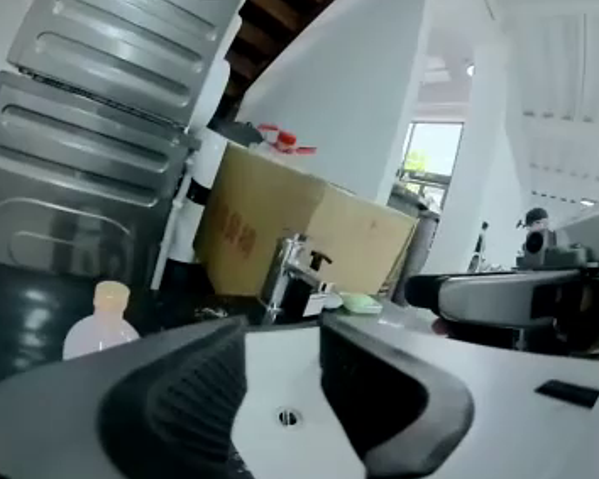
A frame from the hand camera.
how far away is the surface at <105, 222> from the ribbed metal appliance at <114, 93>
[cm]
31 centimeters.

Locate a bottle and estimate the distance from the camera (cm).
<100, 325>, 19 centimeters

